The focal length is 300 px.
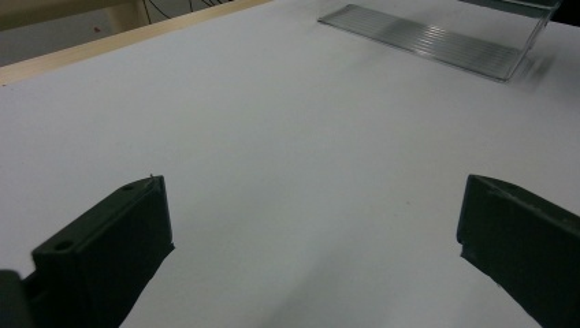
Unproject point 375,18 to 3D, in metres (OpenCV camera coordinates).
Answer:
(0.127, -0.212, 0.431)

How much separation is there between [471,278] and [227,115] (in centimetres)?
21.3

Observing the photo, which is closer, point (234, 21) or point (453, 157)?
point (453, 157)

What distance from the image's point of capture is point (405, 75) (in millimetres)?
324

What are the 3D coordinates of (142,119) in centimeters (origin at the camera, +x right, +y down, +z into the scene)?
(-12.6, -3.8, 25.5)

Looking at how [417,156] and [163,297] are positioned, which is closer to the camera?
[163,297]

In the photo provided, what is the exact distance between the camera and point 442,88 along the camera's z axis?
1.010 ft

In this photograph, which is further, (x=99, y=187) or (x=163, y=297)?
(x=99, y=187)

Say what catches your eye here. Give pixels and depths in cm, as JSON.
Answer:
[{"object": "tray", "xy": [438, 43], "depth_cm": 38.0}]

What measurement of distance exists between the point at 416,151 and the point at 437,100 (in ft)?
0.284

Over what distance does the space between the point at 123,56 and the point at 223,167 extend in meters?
0.219

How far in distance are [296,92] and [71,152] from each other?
7.73 inches

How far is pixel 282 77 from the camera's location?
0.312 metres

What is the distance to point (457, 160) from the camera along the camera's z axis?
23.2 cm

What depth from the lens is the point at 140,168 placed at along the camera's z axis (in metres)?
0.215

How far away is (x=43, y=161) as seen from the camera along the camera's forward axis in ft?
0.710

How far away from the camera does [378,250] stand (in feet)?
0.574

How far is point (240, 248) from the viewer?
174 millimetres
